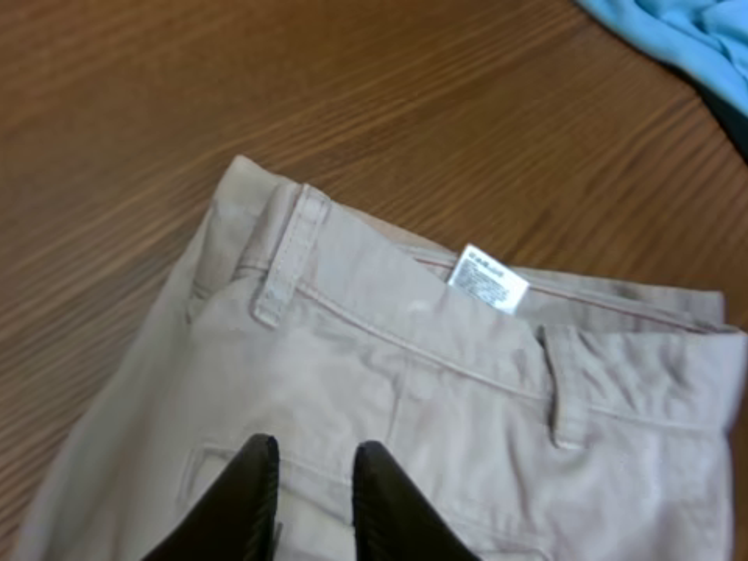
Compared with the right side of the image, does the left side show more or less of the cloth seen at column 547, row 412?
Answer:
less
Splitting the photo into two halves along a vertical line through the gripper, is the tag seen at column 482, row 275 missing from the left or right part?
Answer:
left
